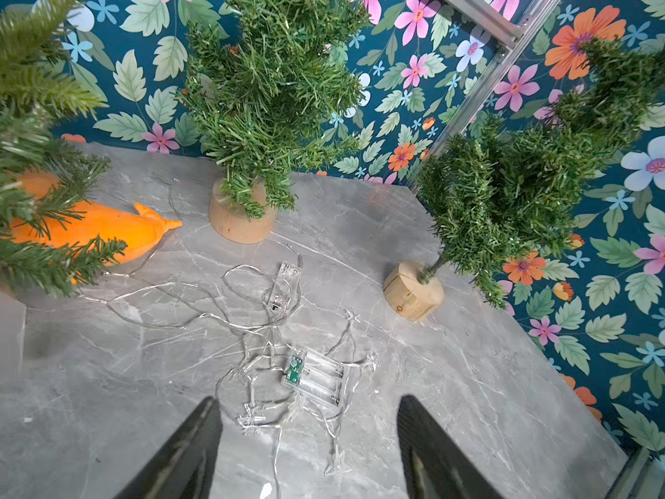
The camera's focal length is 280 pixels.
Is the lidless battery holder seen at 312,373 less than 55 centimetres from where the fingers end?
yep
